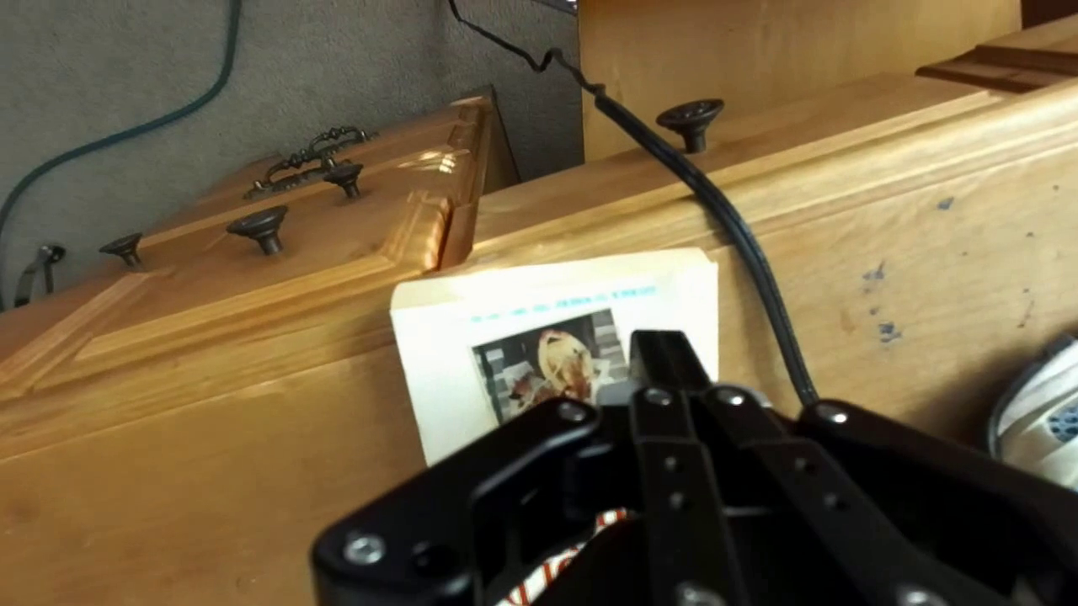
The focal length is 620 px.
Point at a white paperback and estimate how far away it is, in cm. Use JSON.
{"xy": [514, 333], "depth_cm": 20.1}
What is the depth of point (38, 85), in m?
0.883
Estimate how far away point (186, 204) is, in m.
0.963
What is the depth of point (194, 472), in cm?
24.1
